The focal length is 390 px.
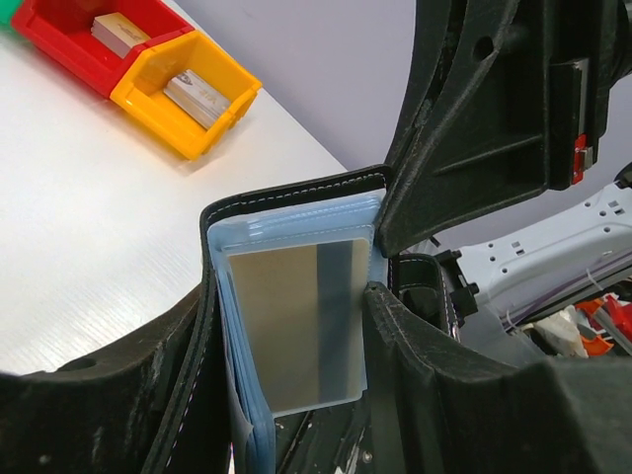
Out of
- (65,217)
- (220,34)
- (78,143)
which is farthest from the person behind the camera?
(220,34)

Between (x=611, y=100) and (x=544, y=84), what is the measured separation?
58.4 cm

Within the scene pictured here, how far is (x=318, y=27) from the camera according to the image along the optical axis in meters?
0.68

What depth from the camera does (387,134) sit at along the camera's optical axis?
2.386 feet

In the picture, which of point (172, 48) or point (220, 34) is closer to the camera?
point (172, 48)

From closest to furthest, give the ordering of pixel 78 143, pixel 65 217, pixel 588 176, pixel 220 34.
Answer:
1. pixel 65 217
2. pixel 78 143
3. pixel 588 176
4. pixel 220 34

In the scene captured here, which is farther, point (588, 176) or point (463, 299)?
point (588, 176)

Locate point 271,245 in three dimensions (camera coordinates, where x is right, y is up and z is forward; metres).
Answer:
(-0.016, -0.001, 0.128)

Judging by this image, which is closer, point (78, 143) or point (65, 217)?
point (65, 217)

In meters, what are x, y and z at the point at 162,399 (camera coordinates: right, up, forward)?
(-0.028, -0.028, 0.069)

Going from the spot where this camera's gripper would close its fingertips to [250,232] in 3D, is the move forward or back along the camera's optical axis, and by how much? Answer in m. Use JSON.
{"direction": "back", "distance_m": 0.023}

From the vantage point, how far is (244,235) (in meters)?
0.13

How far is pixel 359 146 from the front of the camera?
760 millimetres

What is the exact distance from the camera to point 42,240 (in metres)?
0.34

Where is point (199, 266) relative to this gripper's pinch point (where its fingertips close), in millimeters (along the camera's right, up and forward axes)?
(-124, -8, 276)

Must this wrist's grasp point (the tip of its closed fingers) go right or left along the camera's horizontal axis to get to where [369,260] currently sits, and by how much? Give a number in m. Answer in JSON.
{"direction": "right", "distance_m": 0.025}

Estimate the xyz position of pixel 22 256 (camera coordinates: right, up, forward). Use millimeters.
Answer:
(-252, -12, 324)

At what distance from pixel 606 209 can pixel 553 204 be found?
0.957ft

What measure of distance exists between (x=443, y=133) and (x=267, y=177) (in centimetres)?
46.7

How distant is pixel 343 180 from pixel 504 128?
2.93 inches

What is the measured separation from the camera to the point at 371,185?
148mm

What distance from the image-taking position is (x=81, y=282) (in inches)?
13.40

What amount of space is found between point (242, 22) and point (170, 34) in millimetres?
267

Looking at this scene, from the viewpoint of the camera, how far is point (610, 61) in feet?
0.48

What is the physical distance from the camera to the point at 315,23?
68.0 centimetres

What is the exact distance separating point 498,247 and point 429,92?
34.2 centimetres

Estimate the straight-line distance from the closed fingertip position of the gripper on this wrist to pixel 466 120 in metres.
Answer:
0.09
